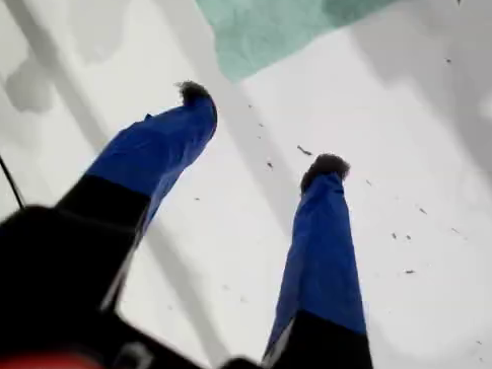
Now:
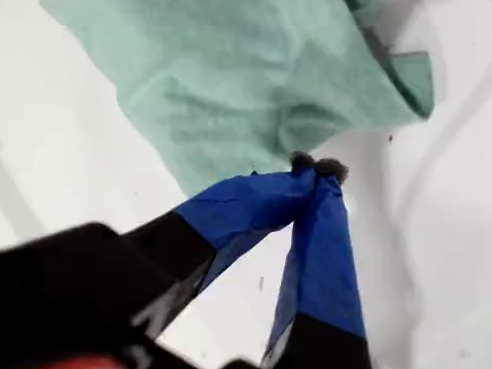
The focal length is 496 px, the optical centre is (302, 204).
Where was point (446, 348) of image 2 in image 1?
out of view
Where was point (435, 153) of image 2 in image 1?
out of view
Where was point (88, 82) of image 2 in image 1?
out of view
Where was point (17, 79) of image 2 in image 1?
out of view
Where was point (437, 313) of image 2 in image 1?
out of view
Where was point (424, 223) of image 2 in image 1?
out of view
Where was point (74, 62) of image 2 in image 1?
out of view
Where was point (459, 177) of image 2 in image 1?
out of view
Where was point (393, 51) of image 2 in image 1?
out of view
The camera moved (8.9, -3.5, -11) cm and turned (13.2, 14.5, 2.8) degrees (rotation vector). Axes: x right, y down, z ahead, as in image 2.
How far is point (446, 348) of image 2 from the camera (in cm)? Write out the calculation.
Match in image 1: out of view, so can't triangulate
Estimated depth ≈ 33.2 cm
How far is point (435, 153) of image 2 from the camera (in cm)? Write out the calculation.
Match in image 1: out of view, so can't triangulate
Estimated depth ≈ 29.7 cm
